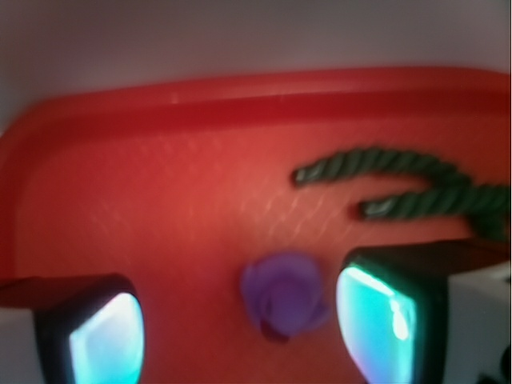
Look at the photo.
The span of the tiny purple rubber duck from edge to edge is 34 millimeters.
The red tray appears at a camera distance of 115 millimeters.
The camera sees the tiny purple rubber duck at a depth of 108 millimeters.
